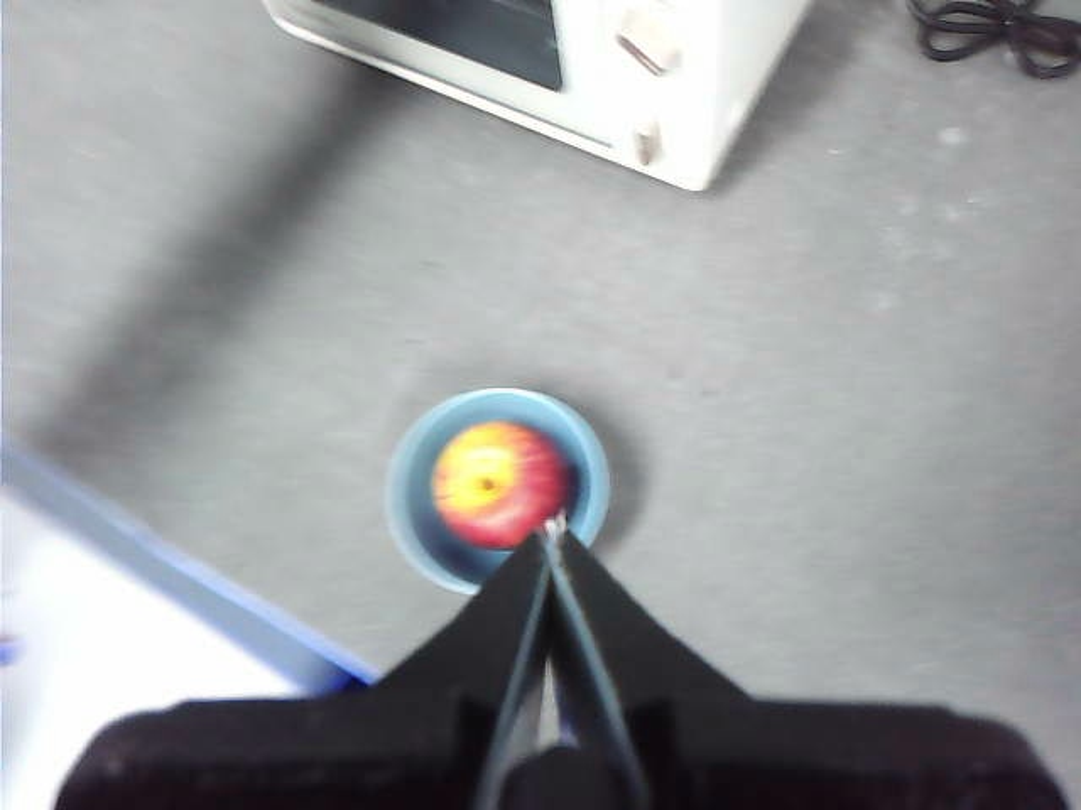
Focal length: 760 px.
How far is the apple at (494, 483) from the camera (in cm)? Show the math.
Physical span ~ 7.4 cm
Opposite edges: (448, 522), (548, 439)
Span in the image = sqrt((548 - 448)**2 + (522 - 439)**2) = 130 px
Distance from the camera = focal length * physical span / span in the image = 760 * 7.4 / 130 = 43.3 cm
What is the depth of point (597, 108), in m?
0.490
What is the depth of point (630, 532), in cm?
47.0
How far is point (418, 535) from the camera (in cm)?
43.6
